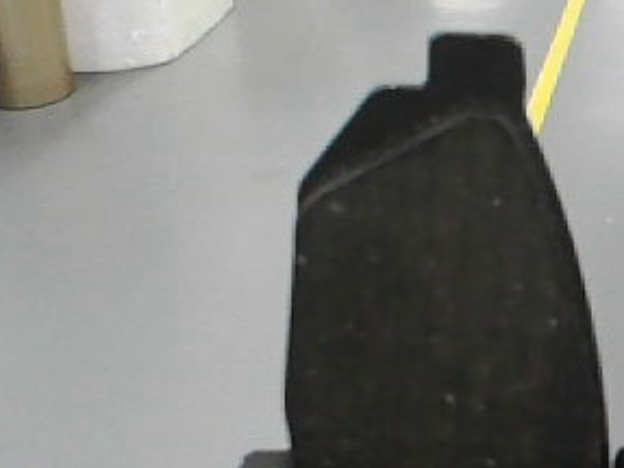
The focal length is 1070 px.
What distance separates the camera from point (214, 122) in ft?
9.975

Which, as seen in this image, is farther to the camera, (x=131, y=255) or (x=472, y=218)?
(x=131, y=255)

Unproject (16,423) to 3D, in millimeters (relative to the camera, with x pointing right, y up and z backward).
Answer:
(-496, -323, -1907)

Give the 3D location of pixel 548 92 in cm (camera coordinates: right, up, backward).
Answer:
(67.6, 40.7, -302.0)

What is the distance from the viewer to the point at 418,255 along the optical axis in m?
0.121

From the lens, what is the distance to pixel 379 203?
122mm

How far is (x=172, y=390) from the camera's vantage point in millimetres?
1928

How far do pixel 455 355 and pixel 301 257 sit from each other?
0.069 feet

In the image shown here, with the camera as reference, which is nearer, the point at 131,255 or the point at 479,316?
the point at 479,316

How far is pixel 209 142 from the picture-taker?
2.920 meters

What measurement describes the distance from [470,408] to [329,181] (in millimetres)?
30

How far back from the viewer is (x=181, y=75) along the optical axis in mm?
3432

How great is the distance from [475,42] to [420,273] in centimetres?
3.2

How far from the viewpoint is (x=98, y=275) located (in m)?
2.341

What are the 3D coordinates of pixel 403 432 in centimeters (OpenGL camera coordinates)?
(1.0, -2.2, -11.7)

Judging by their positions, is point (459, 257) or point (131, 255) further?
point (131, 255)

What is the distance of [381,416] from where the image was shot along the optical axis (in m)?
0.118

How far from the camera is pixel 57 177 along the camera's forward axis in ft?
9.281

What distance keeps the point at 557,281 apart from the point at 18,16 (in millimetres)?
3208

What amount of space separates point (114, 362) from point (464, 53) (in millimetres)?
1963

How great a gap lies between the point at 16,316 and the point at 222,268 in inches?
16.18
